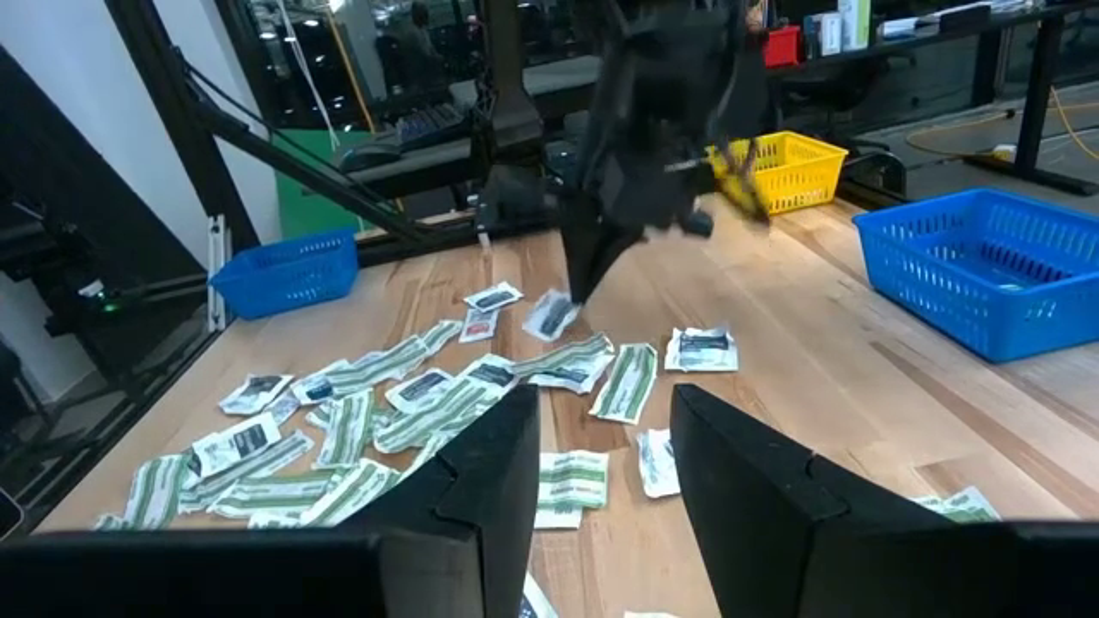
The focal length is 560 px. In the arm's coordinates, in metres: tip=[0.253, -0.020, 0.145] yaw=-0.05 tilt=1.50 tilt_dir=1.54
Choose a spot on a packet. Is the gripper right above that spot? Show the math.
Packet: pixel (553, 318)
Going straight down, the gripper lands: below the picture
Offset right in the picture ~ -0.045 m
Offset up in the picture ~ 0.358 m
Picture right, in the arm's axes = (cos(yaw), sin(yaw)) = (cos(-0.05), sin(-0.05)) = (0.999, -0.050)
Picture up, in the arm's axes = (-sin(yaw), cos(yaw)) = (0.050, 0.999)
Move = offset right * picture right + offset up * picture up = -0.045 * (0.999, -0.050) + 0.358 * (0.050, 0.999) = (-0.027, 0.360) m
Goal = tip + move = (0.253, -0.020) + (-0.027, 0.360) = (0.226, 0.340) m
Distance to move = sqrt((-0.027)**2 + 0.360**2) = 0.361 m
Lined up (within 0.02 m)? 0.361 >= 0.02, so no
